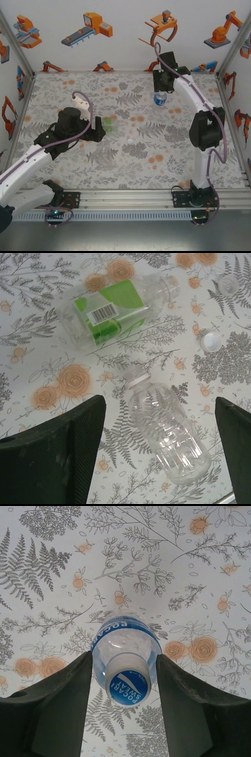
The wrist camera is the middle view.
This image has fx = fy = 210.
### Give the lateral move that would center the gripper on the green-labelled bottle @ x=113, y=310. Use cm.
Close to 5.5 centimeters to the left.

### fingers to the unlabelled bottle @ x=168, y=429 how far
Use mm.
Something like 182 millimeters.

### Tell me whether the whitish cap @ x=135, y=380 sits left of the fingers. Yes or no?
Yes.

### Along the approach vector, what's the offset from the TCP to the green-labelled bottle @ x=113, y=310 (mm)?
137 millimeters in the pointing direction.

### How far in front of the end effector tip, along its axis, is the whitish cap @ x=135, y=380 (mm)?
The whitish cap @ x=135, y=380: 84 millimeters.

